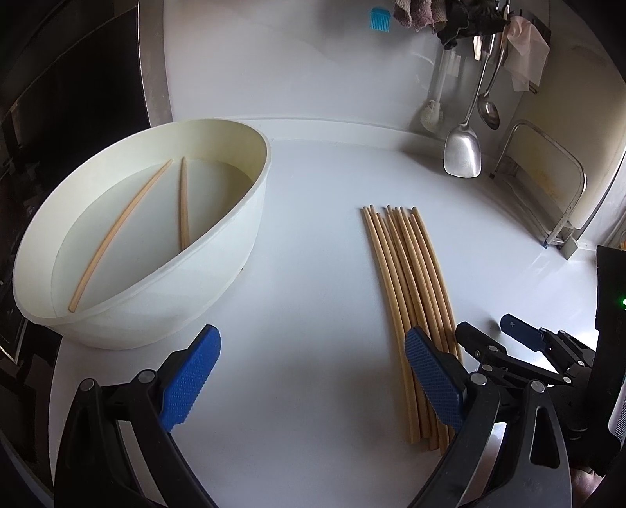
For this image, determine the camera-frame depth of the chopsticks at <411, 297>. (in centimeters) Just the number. 19.2
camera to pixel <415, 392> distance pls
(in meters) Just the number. 0.142
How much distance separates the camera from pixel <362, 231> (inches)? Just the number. 9.7
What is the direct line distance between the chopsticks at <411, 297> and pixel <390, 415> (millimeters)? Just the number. 100
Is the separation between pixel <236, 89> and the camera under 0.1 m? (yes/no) No
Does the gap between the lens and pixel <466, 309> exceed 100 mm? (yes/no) Yes
